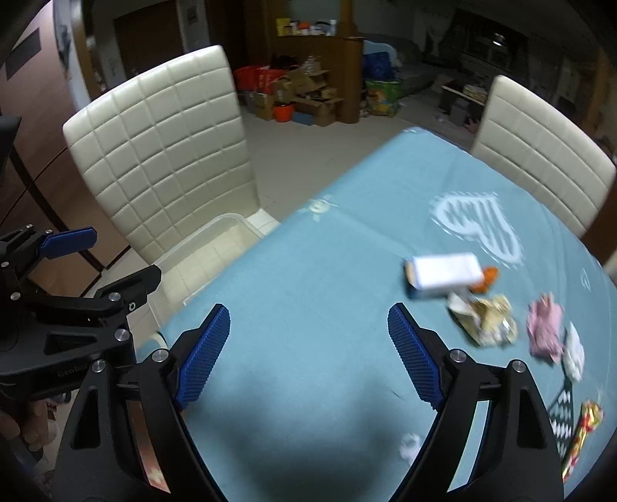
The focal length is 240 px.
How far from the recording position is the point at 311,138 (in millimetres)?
1862

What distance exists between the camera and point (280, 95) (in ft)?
6.203

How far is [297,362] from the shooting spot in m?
0.190

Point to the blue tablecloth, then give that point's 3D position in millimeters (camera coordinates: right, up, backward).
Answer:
[328, 270], at (21, -24, -244)

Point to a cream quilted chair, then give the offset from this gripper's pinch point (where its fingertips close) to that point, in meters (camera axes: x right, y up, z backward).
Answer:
[166, 155], offset (-0.311, 0.240, -0.297)

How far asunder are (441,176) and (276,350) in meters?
0.354

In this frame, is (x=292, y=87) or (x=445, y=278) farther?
(x=292, y=87)

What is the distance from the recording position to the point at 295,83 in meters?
1.770

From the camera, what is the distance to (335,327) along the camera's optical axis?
0.685 ft

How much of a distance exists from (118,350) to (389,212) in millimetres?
301

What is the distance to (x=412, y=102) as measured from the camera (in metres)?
2.553

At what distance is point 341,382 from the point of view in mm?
179

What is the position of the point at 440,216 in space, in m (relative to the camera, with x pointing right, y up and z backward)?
(0.180, 0.043, -0.285)

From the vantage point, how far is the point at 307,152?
172.7 centimetres

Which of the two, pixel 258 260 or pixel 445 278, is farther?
pixel 258 260

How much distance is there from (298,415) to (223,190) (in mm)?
558

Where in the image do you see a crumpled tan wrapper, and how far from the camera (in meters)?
(486, 321), 0.169 meters

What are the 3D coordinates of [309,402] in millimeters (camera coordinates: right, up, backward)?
(1, -129, -169)

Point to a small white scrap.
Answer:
[411, 444]

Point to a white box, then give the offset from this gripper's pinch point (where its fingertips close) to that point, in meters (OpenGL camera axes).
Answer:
(444, 274), offset (0.132, 0.010, -0.075)

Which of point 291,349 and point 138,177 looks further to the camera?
point 138,177

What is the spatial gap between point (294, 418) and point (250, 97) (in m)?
2.643
